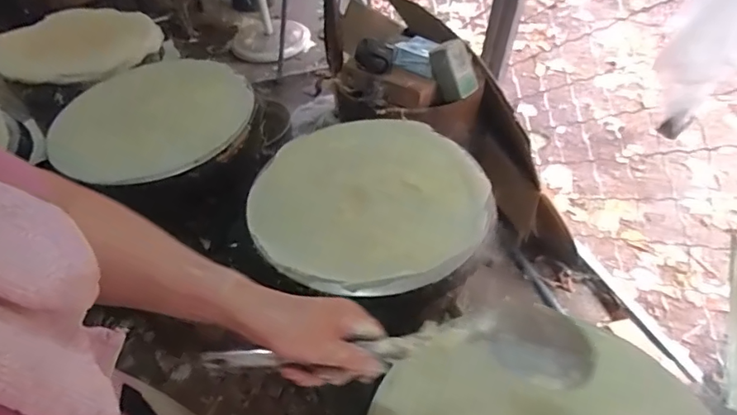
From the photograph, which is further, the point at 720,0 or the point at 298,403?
the point at 298,403

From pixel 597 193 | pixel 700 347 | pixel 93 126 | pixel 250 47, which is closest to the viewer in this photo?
pixel 93 126

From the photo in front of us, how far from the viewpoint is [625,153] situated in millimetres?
2133

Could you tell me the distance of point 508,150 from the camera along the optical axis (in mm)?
1231

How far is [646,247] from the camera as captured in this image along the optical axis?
1.804 m

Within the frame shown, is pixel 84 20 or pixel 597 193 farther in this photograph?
pixel 597 193

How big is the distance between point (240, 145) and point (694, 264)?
159.2 cm

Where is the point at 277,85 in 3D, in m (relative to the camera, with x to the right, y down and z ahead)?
(-0.460, -0.614, 2.552)

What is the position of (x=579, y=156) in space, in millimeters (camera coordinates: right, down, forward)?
(901, -217, 2161)

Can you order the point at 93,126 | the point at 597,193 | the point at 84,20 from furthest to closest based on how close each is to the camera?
the point at 597,193 → the point at 84,20 → the point at 93,126

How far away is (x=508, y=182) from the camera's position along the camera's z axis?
4.207 feet

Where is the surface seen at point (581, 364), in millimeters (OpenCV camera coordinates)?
(192, 142, 457)

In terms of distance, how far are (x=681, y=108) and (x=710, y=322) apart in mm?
685

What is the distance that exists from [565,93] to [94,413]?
8.282 feet

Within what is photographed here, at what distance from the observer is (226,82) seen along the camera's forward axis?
1.042 meters

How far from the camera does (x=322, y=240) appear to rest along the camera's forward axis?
75.5 cm

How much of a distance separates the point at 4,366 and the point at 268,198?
58.2 cm

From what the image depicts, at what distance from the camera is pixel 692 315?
5.142 ft

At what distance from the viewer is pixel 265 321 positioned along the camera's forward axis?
0.418m

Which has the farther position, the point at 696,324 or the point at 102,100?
the point at 696,324

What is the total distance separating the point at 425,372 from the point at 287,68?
89.11 inches

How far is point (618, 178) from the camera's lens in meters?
2.057

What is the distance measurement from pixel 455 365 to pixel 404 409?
77mm
